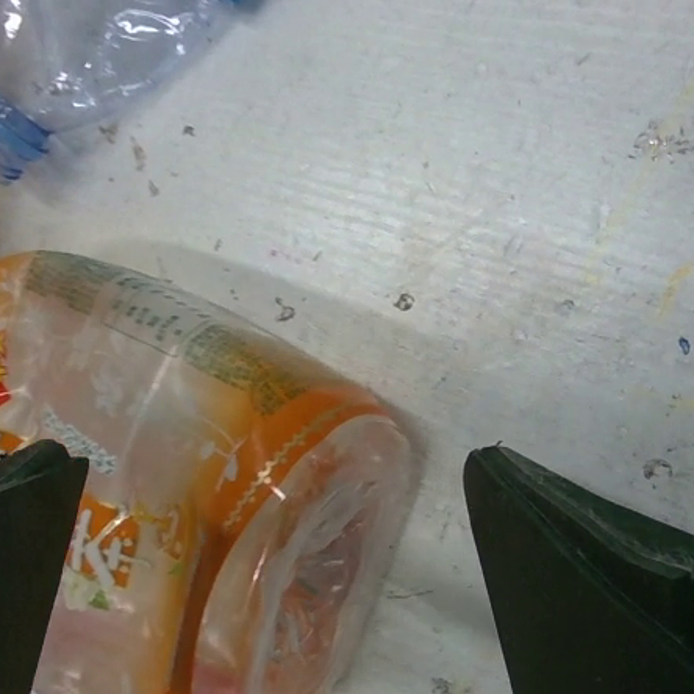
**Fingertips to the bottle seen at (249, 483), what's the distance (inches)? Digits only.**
0.3

